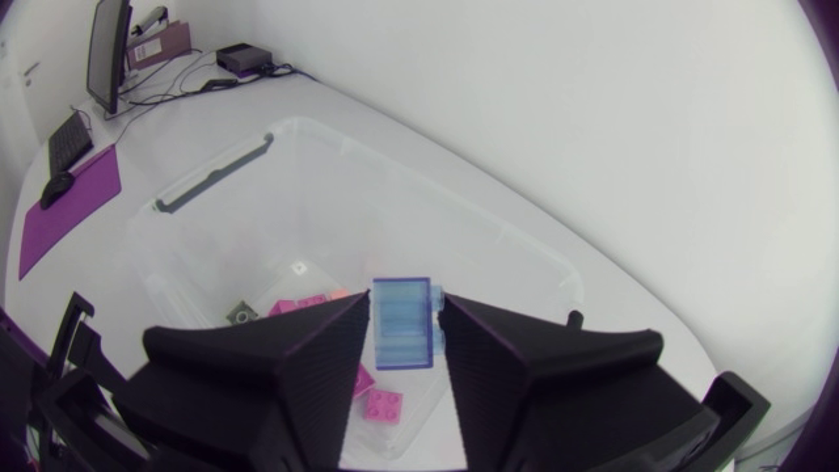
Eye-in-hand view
**Question:** What's the actual width across the blue brick?
**Answer:** ~0.8 inches

**Question:** what depth is the blue brick at
**Answer:** ~4.0 inches

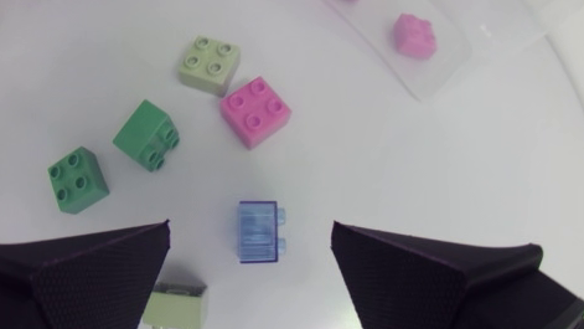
**Question:** what depth is the lime brick located at [175, 309] at
**Answer:** ~4.8 inches

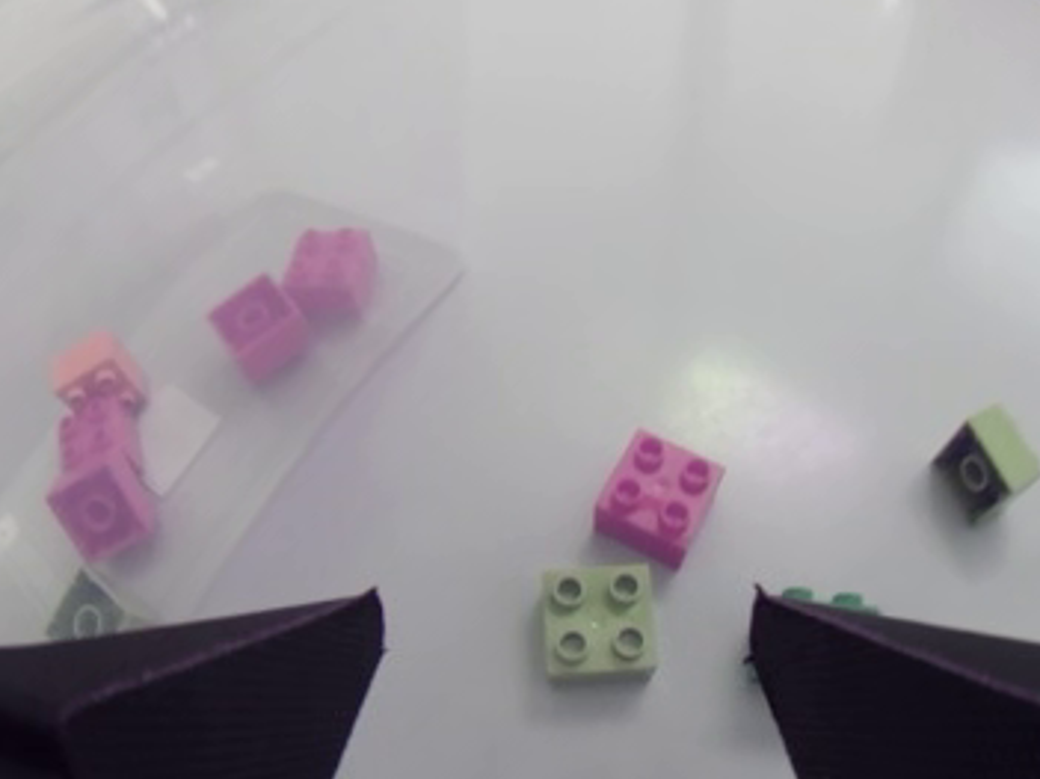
**Question:** what depth is the lime brick located at [600, 620] at
**Answer:** ~7.4 inches

